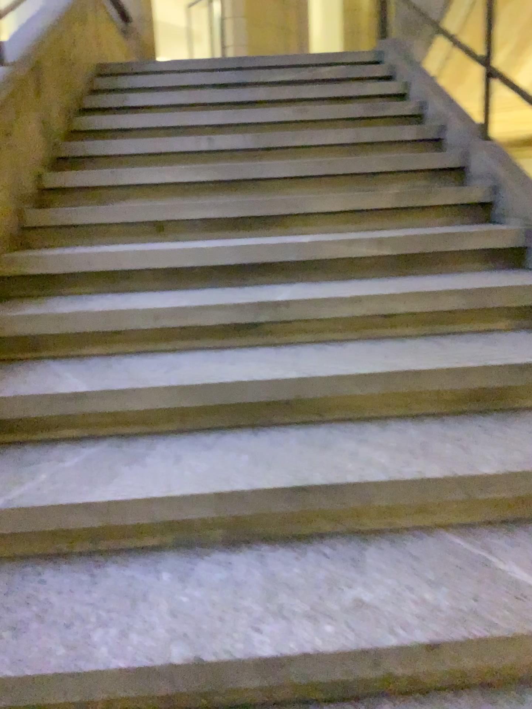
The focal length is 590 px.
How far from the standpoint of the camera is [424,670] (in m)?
1.07

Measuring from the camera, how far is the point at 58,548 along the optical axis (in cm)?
136

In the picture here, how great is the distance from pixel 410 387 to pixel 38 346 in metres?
1.15

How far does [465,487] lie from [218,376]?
0.69 metres

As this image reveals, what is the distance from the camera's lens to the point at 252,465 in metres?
1.43

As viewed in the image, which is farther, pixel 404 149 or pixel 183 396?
pixel 404 149

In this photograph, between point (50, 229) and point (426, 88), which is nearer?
point (50, 229)

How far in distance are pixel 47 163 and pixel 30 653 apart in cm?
228

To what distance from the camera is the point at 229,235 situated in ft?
8.00

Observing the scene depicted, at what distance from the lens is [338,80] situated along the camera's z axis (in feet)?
11.9

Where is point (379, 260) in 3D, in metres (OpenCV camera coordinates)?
(0.44, -0.33, 2.28)

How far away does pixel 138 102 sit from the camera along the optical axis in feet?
11.3

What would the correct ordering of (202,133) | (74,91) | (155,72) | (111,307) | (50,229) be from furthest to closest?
(155,72) → (74,91) → (202,133) → (50,229) → (111,307)

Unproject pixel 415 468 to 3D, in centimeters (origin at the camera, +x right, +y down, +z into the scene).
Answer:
(35, 28, 136)

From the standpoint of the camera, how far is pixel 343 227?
96.8 inches

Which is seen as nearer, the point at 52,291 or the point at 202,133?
the point at 52,291

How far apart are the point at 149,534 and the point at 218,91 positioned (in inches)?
117

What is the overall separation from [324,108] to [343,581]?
2722mm

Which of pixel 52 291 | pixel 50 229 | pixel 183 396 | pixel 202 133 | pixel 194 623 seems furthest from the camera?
pixel 202 133

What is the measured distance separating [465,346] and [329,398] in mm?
436

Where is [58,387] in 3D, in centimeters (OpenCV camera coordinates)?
(-56, 11, 161)

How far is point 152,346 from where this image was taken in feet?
6.21

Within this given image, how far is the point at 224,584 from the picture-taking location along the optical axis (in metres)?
1.22
